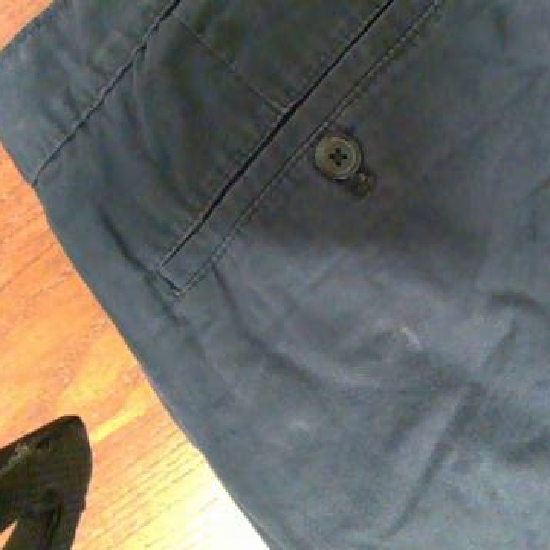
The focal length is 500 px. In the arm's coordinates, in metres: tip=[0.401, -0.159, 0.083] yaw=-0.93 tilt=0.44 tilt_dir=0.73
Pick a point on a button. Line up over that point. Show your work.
Button: at (338, 150)
Going straight down, the gripper lands at: (338, 379)
Gap right in the image ≈ -0.001 m
Gap up in the image ≈ 0.077 m
Image right, in the arm's axes = (cos(yaw), sin(yaw)) = (cos(-0.93), sin(-0.93)) = (0.598, -0.802)
Image up, in the arm's axes = (-sin(yaw), cos(yaw)) = (0.802, 0.598)
Move = gap right * image right + gap up * image up = -0.001 * (0.598, -0.802) + 0.077 * (0.802, 0.598) = (0.061, 0.047) m
Goal = tip + move = (0.401, -0.159) + (0.061, 0.047) = (0.462, -0.112) m
Distance to move = sqrt(0.061^2 + 0.047^2) = 0.077 m
Already lined up (within 0.02 m)? 0.077 >= 0.02, so no
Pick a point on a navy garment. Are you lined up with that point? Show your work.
Navy garment: at (385, 329)
Going straight down, the gripper lands at: (338, 379)
Gap right in the image ≈ 0.015 m
Gap up in the image ≈ 0.017 m
Image right, in the arm's axes = (cos(yaw), sin(yaw)) = (cos(-0.93), sin(-0.93)) = (0.598, -0.802)
Image up, in the arm's axes = (-sin(yaw), cos(yaw)) = (0.802, 0.598)
Move = gap right * image right + gap up * image up = 0.015 * (0.598, -0.802) + 0.017 * (0.802, 0.598) = (0.023, -0.002) m
Goal = tip + move = (0.401, -0.159) + (0.023, -0.002) = (0.424, -0.161) m
Distance to move = sqrt(0.023^2 + (-0.002)^2) = 0.023 m
Lined up (within 0.02 m)? 0.023 >= 0.02, so no
